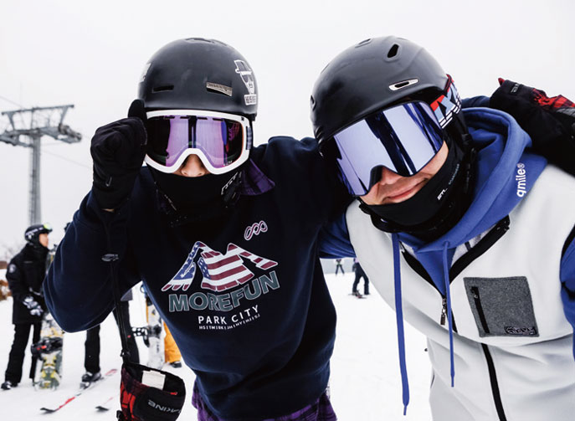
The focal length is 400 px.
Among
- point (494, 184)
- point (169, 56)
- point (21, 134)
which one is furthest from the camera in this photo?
point (21, 134)

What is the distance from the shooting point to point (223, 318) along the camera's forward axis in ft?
5.32

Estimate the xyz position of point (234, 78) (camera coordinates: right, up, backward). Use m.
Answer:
(-0.24, 0.61, -1.84)

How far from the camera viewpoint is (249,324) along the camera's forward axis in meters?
1.63

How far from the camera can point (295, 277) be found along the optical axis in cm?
164

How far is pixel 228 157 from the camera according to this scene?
5.50 ft

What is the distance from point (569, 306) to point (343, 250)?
0.90 metres

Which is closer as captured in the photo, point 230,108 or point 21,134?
point 230,108

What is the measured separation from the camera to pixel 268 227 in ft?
5.43

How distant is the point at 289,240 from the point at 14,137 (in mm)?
18822

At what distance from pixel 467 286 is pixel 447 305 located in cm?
10

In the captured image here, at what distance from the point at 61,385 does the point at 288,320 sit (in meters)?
4.76

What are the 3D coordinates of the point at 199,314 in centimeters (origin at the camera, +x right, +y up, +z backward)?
(-36, -43, -164)

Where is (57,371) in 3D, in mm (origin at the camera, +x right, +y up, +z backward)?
(-2847, -1988, -4930)

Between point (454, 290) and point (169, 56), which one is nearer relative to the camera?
point (454, 290)

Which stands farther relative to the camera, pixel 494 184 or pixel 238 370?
pixel 238 370

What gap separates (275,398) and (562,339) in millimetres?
1125

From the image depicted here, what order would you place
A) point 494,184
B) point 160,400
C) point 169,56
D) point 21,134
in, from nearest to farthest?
point 494,184
point 160,400
point 169,56
point 21,134

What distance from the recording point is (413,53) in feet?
5.19

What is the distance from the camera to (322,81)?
1591 mm

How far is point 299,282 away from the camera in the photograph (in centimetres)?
165

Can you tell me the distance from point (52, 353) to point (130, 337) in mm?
1202

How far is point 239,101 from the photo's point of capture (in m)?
1.81
